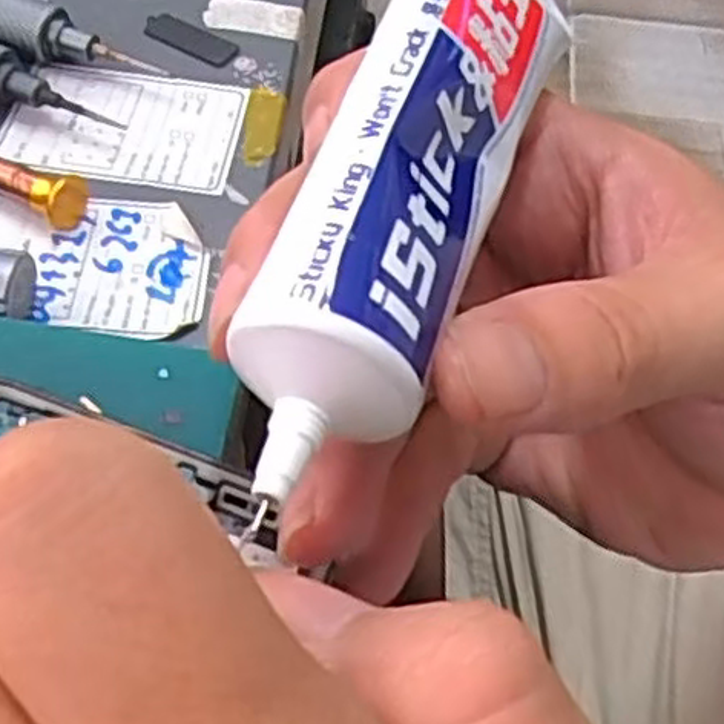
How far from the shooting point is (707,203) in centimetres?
20.2

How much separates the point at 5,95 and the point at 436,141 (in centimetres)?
14.2

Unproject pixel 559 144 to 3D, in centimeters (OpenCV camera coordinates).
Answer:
(4.0, -4.5, 20.4)

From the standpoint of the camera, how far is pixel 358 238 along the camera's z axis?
14.5cm

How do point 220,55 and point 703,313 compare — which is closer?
point 703,313

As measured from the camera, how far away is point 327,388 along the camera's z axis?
142mm

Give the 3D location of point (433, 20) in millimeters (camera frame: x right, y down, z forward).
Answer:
(12, -59, 169)

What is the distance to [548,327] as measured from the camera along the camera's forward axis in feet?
0.523

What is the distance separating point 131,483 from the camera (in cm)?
10.4

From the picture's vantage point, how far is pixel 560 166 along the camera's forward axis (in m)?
0.204

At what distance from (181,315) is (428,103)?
0.091 meters

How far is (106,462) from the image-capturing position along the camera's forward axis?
0.345 ft

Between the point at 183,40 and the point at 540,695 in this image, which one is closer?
the point at 540,695

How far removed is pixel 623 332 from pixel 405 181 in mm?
43

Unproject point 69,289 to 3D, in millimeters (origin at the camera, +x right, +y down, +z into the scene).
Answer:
(-66, -17, 230)

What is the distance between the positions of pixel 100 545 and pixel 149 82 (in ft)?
0.637

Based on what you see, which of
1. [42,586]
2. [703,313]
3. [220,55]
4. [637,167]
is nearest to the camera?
[42,586]

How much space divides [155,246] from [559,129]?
0.321 feet

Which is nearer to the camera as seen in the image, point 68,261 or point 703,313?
point 703,313

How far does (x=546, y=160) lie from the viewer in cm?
20.4

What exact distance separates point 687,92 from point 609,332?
132.2cm

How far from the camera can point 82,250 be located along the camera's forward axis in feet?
0.776

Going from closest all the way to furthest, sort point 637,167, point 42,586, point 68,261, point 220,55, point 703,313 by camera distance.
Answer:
point 42,586
point 703,313
point 637,167
point 68,261
point 220,55
